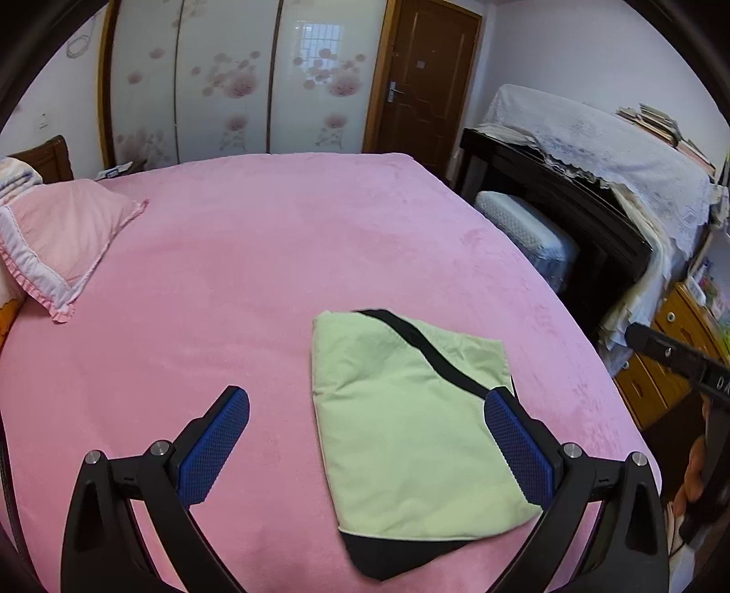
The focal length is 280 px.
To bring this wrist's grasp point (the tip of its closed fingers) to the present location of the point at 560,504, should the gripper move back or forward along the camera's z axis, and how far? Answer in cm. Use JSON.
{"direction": "back", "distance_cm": 8.8}

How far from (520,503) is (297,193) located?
92.2 cm

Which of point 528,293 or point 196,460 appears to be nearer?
point 196,460

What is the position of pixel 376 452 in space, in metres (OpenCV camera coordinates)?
(0.015, 0.163, 0.293)

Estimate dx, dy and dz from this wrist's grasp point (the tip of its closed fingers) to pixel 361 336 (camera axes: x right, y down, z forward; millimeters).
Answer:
(-3, -1, 224)

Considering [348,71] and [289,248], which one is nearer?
[289,248]

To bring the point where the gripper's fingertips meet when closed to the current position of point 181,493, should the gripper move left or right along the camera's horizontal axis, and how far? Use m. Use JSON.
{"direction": "left", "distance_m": 0.050}

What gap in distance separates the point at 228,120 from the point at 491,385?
2.087 m

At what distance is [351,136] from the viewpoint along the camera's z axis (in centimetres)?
175.8

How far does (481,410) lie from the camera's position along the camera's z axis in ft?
1.099

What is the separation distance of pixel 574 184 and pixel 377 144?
195.9cm

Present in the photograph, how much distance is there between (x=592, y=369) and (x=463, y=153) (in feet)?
5.720

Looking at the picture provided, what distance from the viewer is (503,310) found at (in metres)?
0.517

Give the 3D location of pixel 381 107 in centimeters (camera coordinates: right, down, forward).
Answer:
(16.4, -187.1, 210.7)

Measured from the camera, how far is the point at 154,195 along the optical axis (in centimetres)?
78.7

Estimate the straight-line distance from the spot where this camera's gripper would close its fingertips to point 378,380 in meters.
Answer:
0.220

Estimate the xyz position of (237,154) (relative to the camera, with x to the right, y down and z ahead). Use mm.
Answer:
(-902, -1104, 1630)

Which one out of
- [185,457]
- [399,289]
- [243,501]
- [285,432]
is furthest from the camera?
[399,289]

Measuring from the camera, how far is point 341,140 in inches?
69.54

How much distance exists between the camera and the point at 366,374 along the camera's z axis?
34.0 centimetres

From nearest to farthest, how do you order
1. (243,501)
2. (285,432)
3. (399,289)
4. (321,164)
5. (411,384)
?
(243,501), (285,432), (411,384), (399,289), (321,164)

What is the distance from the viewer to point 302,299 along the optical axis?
0.478m

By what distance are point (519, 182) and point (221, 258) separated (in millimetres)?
1458

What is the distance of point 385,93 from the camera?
2009mm

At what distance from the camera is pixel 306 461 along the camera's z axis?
0.290 m

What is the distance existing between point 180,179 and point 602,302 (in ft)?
6.723

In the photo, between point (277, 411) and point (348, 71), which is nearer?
point (277, 411)
